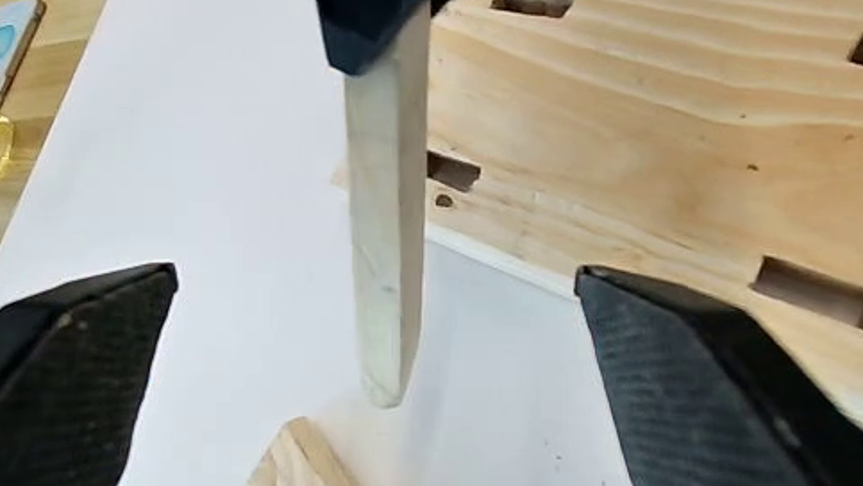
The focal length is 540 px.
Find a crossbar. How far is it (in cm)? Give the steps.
Pixel: (385, 224)
Endpoints: (349, 205), (424, 206)
Size in pixels = sqrt((424 - 349)^2 + (206 - 205)^2) = 75 px
Real size: about 1.6 cm
Distance = focal length * real size / size in pixels = 540 * 1.6 / 75 = 11.5 cm
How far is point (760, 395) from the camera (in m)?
0.06
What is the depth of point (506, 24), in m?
0.25
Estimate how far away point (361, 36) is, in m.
0.08
